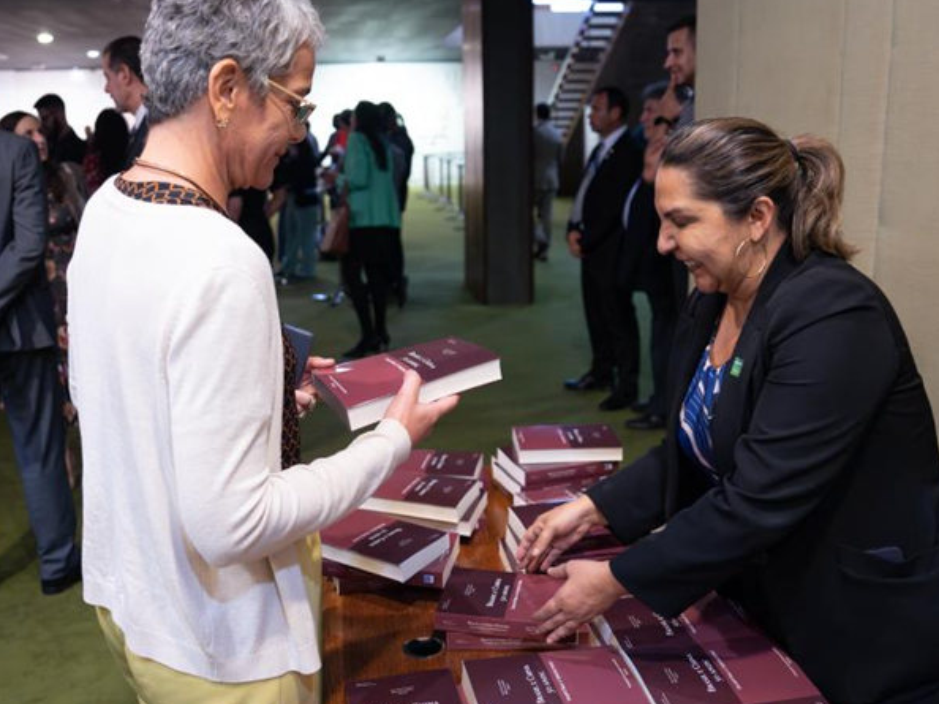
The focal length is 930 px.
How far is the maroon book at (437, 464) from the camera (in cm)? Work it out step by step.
Opposite edges: (405, 461), (485, 465)
Actual span ≈ 17.1 cm
Span in the image = √((485 - 405)² + (465 - 461)²) = 80 px
Depth = focal length · actual span / span in the image = 930 · 17.1 / 80 = 198.8 cm
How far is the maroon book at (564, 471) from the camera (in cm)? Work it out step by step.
Opposite edges: (494, 454), (615, 469)
Actual span ≈ 25.1 cm
Span in the image = √((615 - 494)² + (469 - 454)²) = 122 px
Depth = focal length · actual span / span in the image = 930 · 25.1 / 122 = 191.3 cm
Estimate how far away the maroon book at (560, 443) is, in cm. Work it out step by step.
Opposite edges: (511, 445), (621, 442)
Actual span ≈ 23.0 cm
Span in the image = √((621 - 511)² + (445 - 442)²) = 110 px
Depth = focal length · actual span / span in the image = 930 · 23.0 / 110 = 194.5 cm
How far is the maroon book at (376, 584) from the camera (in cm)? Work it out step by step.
Opposite edges: (323, 573), (460, 545)
Actual span ≈ 23.9 cm
Span in the image = √((460 - 323)² + (573 - 545)²) = 140 px
Depth = focal length · actual span / span in the image = 930 · 23.9 / 140 = 158.8 cm
